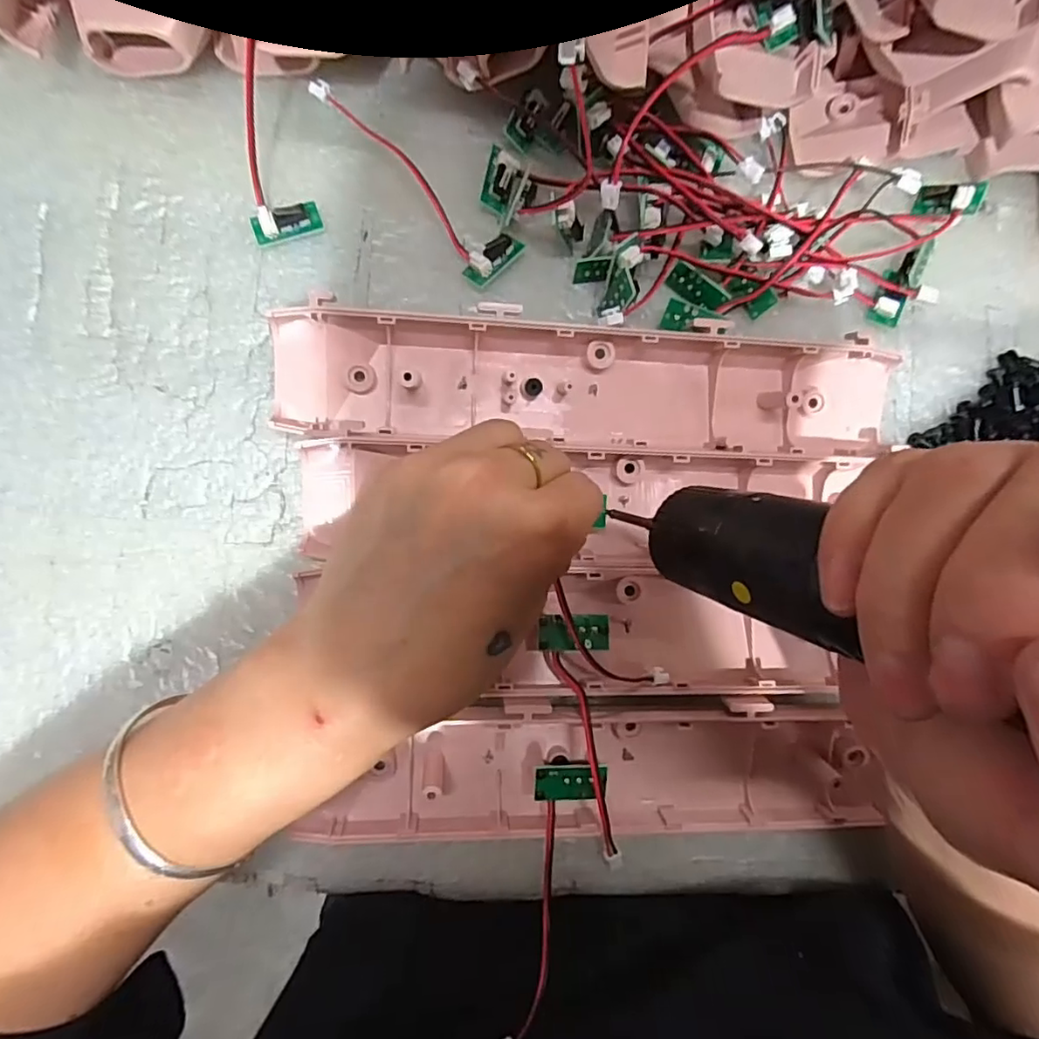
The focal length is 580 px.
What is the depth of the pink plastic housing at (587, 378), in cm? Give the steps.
Edges: (273, 366), (885, 406)
True size ≈ 27.1 cm
Size in pixels = √((885 - 273)² + (406 - 366)²) = 613 px
Depth = focal length × true size / size in pixels = 580 × 27.1 / 613 = 25.6 cm
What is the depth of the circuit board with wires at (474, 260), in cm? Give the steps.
Edges: (308, 90), (515, 261)
True size ≈ 12.1 cm
Size in pixels = √((515 - 308)² + (261 - 90)²) = 268 px
Depth = focal length × true size / size in pixels = 580 × 12.1 / 268 = 26.2 cm
